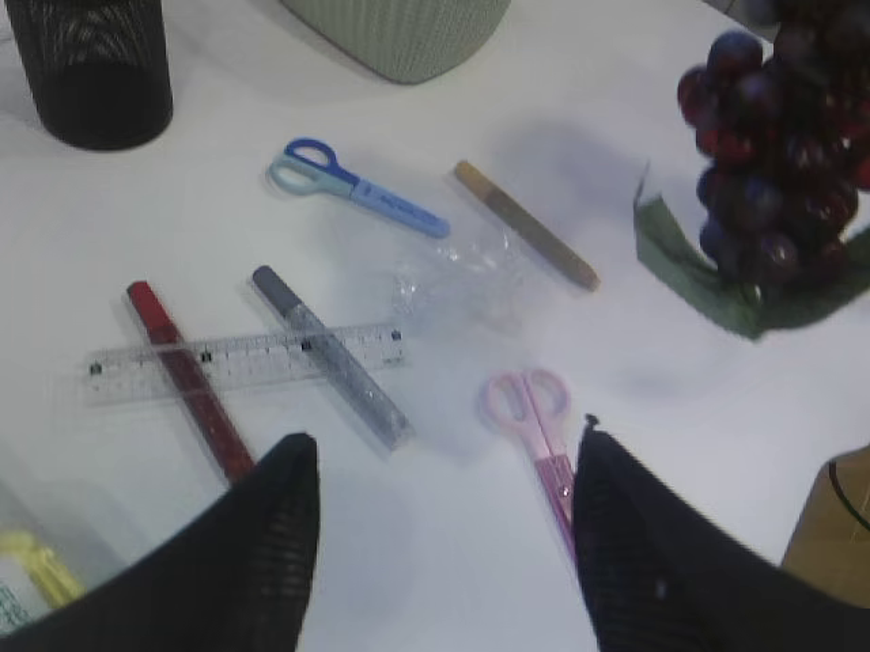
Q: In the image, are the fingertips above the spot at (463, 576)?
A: Yes.
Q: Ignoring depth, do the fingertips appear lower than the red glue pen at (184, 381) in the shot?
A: Yes.
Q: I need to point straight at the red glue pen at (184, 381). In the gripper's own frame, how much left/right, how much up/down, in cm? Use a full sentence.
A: The alignment correction needed for the red glue pen at (184, 381) in the tool frame is 12.8 centimetres left and 8.2 centimetres down.
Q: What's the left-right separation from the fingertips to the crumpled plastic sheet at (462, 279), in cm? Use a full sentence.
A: Measured sideways from the fingers, the position of the crumpled plastic sheet at (462, 279) is 1.3 centimetres right.
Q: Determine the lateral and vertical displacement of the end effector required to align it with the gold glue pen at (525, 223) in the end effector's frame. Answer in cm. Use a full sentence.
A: In gripper coordinates, pointing the fingers straight at the gold glue pen at (525, 223) calls for a shift of 5.6 centimetres right and 4.0 centimetres down.
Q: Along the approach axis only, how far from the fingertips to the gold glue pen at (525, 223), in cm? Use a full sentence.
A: For the fingertips to be even with the gold glue pen at (525, 223), the arm must advance 34.4 centimetres.
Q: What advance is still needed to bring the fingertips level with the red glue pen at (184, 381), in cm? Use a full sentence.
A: Moving straight along its axis, the tool tip reaches the level of the red glue pen at (184, 381) after 19.4 centimetres.
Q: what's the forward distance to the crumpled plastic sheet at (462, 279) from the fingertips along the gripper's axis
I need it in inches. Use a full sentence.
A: Looking down the gripper's axis, the fingertips are behind the crumpled plastic sheet at (462, 279) by 11.7 inches.
